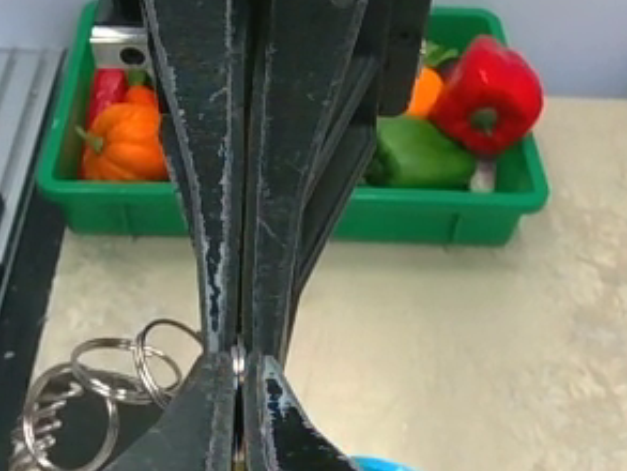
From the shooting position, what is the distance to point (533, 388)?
580 mm

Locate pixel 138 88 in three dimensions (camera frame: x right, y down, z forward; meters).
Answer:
(-0.145, -0.120, 0.689)

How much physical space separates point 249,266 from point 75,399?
43.4 cm

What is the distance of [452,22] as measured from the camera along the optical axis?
30.39 inches

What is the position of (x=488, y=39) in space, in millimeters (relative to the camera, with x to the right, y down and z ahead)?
(133, -150, 664)

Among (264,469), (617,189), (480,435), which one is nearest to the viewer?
(264,469)

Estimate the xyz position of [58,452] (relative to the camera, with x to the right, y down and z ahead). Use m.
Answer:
(-0.162, 0.138, 0.518)

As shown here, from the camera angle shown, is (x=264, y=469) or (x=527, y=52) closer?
(x=264, y=469)

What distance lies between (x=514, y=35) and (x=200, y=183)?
0.710 metres

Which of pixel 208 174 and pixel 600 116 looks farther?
pixel 600 116

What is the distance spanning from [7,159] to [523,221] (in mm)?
427

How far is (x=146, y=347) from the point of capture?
577 mm

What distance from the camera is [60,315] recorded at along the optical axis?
590mm

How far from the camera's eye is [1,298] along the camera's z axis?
0.598 m

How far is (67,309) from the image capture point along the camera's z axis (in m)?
0.595

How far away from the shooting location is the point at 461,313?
618 mm

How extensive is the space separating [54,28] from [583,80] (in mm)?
510

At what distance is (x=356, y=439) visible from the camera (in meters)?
0.543

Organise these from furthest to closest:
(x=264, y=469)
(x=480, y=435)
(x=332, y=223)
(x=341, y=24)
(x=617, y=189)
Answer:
(x=617, y=189) → (x=480, y=435) → (x=332, y=223) → (x=341, y=24) → (x=264, y=469)

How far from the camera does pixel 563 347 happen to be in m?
0.606

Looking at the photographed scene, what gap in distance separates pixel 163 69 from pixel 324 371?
446mm

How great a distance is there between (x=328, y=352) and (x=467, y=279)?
128 mm

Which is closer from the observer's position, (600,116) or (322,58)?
(322,58)
